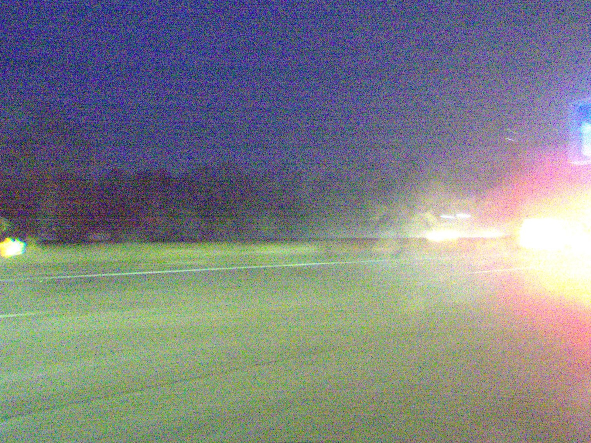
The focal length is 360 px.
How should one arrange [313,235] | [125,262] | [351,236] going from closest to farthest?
1. [125,262]
2. [313,235]
3. [351,236]

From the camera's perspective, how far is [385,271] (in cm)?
1101

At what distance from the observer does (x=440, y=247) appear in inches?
727

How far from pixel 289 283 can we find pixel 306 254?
17.9ft

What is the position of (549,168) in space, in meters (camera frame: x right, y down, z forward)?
(15.48, -3.11, 22.00)

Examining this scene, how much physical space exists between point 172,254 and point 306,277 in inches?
182

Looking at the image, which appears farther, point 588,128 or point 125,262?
point 588,128

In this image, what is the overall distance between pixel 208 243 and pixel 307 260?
140 inches

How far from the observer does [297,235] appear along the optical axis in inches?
687

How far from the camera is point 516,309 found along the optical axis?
6375mm

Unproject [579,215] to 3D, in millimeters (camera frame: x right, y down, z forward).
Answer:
(16645, -349, 21061)

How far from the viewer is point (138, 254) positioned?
1110 centimetres

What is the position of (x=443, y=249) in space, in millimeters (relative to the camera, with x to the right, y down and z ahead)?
(7433, 1355, 18198)

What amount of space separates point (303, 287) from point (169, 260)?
17.8 feet

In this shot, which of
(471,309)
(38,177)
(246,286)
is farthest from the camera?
(38,177)

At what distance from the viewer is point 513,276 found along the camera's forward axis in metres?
10.5

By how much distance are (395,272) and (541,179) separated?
16.4 m

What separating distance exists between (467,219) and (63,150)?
4121 cm

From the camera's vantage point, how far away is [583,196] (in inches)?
821

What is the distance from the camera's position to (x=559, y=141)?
2169cm

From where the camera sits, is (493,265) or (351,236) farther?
(351,236)

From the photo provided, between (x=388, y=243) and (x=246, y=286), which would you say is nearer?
(x=246, y=286)

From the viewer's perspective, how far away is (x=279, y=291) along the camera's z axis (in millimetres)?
7513
